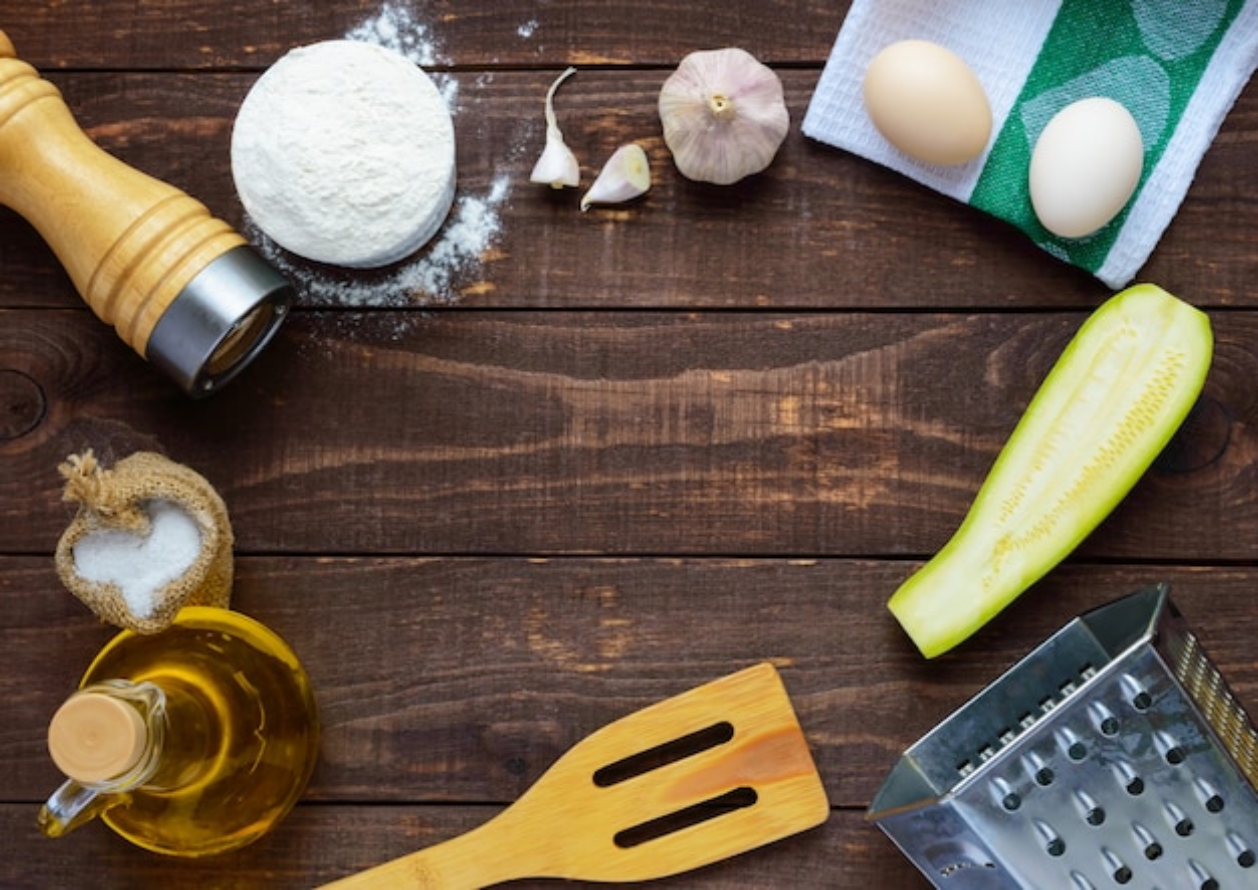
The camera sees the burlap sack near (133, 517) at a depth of eight hundred ten millimetres.
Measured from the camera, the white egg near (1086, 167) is eight hundred thirty millimetres away.
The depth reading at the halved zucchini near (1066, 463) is eight hundred forty-four millimetres.
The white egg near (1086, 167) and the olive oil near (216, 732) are three hundred ninety-two millimetres apart.
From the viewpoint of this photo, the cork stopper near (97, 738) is seven hundred forty millimetres away.
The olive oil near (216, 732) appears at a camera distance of eight hundred twenty-two millimetres.
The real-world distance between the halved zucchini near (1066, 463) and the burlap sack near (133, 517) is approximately three hundred fifty-four millimetres.
